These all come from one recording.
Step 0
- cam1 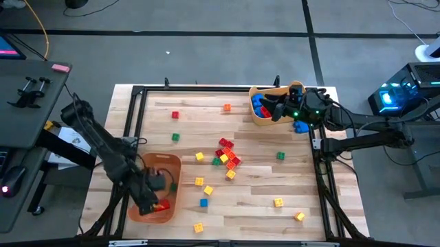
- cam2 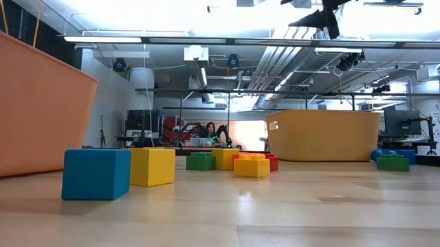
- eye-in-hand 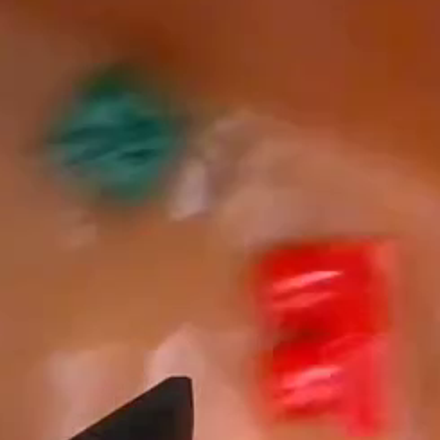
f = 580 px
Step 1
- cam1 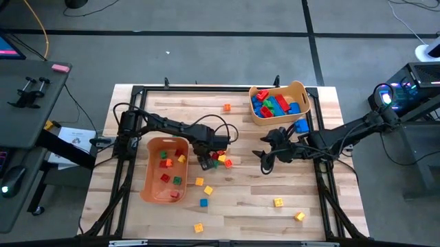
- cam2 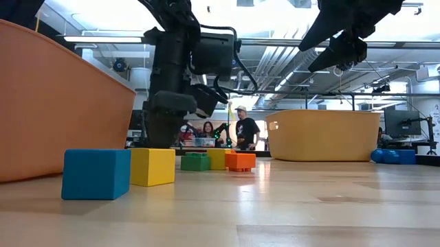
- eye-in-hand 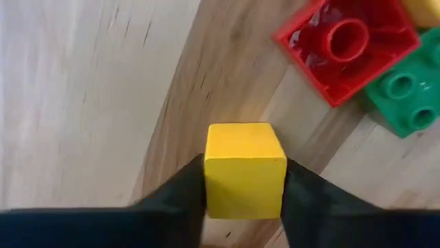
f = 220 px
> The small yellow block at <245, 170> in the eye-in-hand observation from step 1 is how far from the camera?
about 0.081 m
